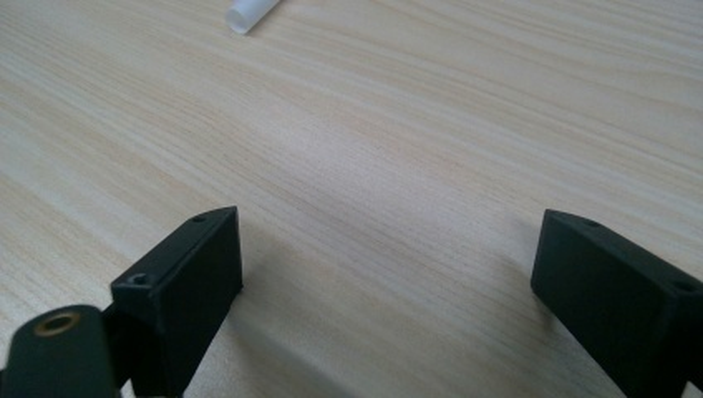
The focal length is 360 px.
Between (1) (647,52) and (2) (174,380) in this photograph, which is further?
(1) (647,52)

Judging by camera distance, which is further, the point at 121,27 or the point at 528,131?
the point at 121,27

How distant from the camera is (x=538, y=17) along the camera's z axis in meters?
0.158

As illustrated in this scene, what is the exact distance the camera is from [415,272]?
104 mm

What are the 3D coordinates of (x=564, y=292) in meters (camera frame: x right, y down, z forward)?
(0.046, 0.020, 0.077)

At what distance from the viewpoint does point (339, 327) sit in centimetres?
9.7

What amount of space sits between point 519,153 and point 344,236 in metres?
0.067

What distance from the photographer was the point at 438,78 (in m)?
0.139

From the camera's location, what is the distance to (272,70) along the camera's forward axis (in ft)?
0.463

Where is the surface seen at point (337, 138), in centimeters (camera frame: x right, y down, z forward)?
(-0.5, -2.1, 12.5)

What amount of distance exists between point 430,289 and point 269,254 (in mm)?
47

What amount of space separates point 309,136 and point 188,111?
0.046 m

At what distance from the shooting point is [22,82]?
13.9 cm

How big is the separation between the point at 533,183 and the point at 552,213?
3.7 centimetres

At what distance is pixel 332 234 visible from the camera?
109mm

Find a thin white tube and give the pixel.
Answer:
(251, 15)

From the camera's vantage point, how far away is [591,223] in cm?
7.7

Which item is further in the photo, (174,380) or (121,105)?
(121,105)
